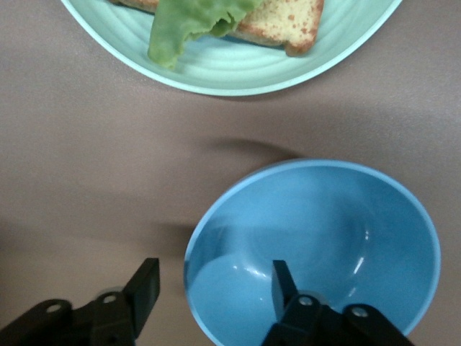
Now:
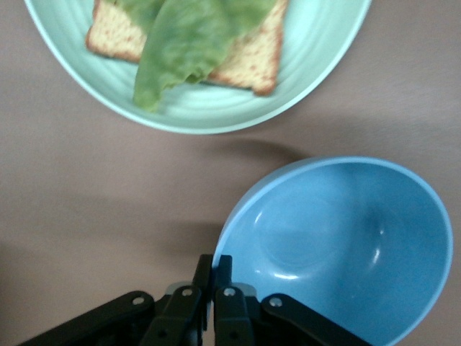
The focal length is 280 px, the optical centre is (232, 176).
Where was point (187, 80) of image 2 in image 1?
[213, 29]
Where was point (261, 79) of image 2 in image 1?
[300, 32]
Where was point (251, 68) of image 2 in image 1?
[289, 18]
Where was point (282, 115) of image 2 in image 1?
[316, 81]
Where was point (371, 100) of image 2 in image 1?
[420, 66]
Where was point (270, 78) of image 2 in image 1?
[310, 31]
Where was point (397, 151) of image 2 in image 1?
[444, 127]
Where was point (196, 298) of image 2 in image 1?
on the gripper
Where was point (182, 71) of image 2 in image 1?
[209, 16]
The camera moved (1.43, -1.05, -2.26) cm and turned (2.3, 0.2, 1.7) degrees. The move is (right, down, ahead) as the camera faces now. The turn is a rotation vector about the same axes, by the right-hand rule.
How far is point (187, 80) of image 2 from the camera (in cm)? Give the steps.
Match in image 1: (213, 29)
Lens distortion: small
Corrected for the turn = (213, 29) rotated by (-2.3, -0.2, -1.7) degrees = (208, 44)
Shift in y = 44 - 80 = -36 px
Pixels from centre = 44 - 176 = -132 px
Depth = (focal length * move down - pixels from centre * move ahead) / shift = (280 * (-1.05) - (-132) * (-2.26)) / (-36) = (-294 - 298.32) / (-36) = -592.32 / (-36) = 16.5 cm
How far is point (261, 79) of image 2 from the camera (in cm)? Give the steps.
Match in image 1: (300, 32)
Lens distortion: small
Corrected for the turn = (300, 32) rotated by (-2.3, -0.2, -1.7) degrees = (294, 44)
Shift in y = 44 - 79 = -35 px
Pixels from centre = 44 - 176 = -132 px
Depth = (focal length * move down - pixels from centre * move ahead) / shift = (280 * (-1.05) - (-132) * (-2.26)) / (-35) = (-294 - 298.32) / (-35) = -592.32 / (-35) = 16.9 cm
